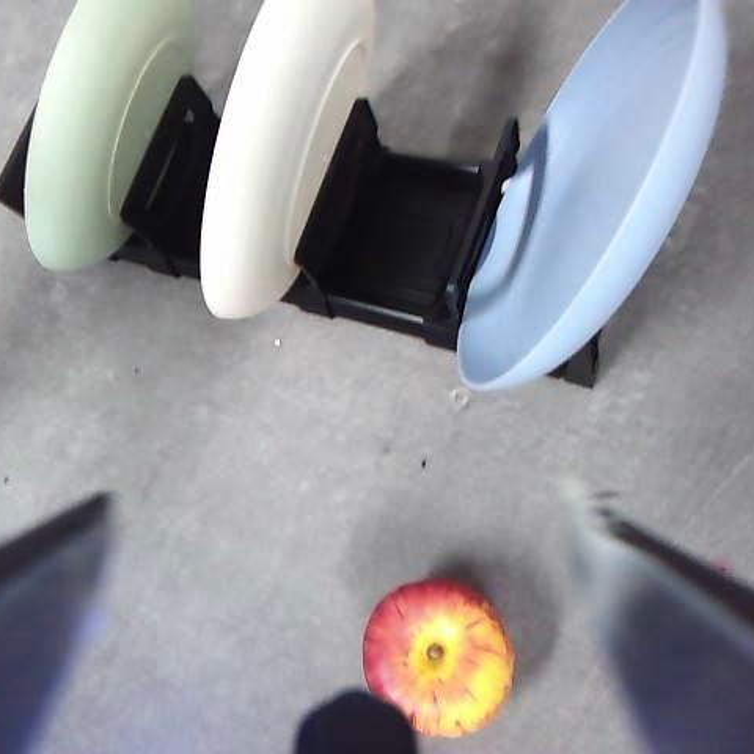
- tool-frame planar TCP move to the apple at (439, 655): Right: 43 mm, then down: 164 mm.
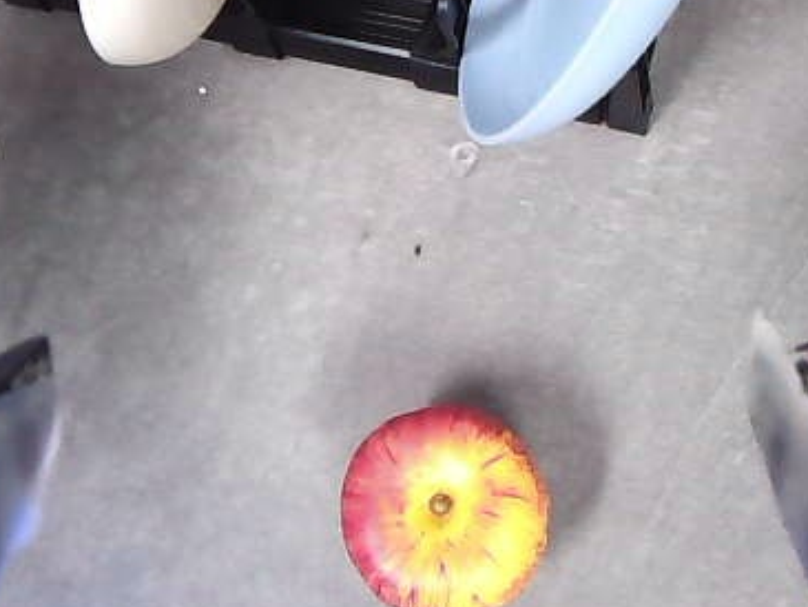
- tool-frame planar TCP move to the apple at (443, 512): Right: 10 mm, then down: 150 mm.
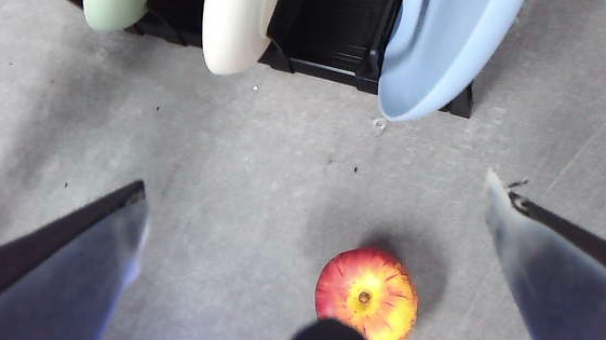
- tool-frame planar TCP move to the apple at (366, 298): Right: 30 mm, then down: 168 mm.
